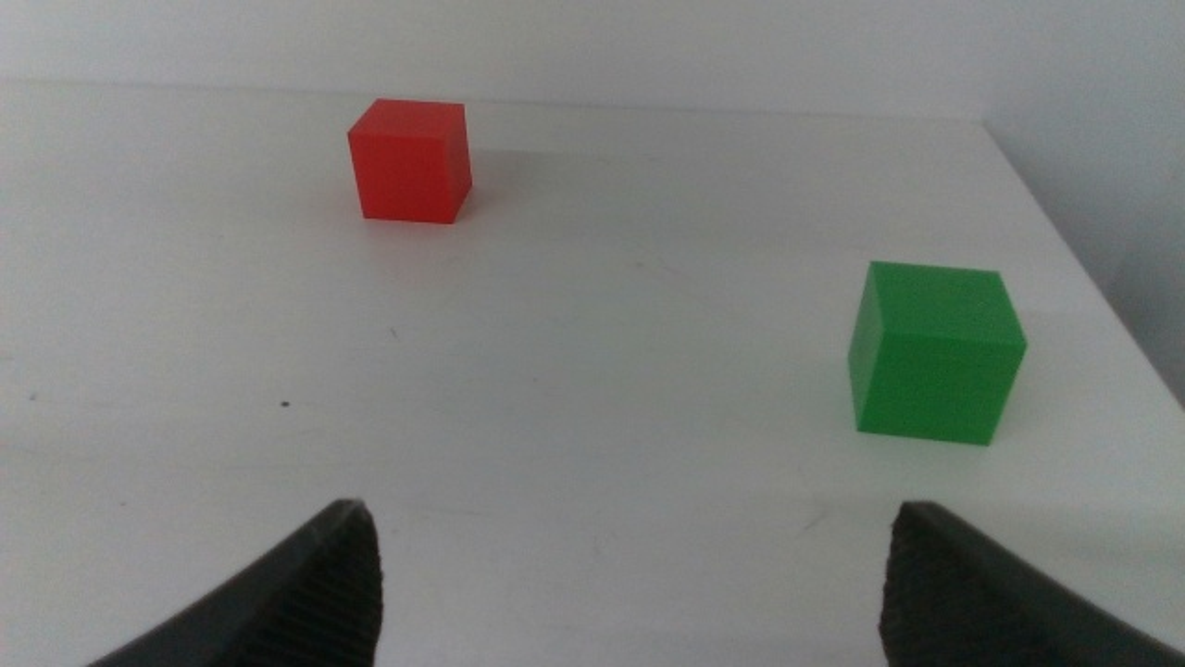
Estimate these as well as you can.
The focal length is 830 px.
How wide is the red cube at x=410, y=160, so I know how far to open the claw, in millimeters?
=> Approx. 67 millimeters.
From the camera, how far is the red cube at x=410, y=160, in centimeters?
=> Approx. 45.6 centimeters.
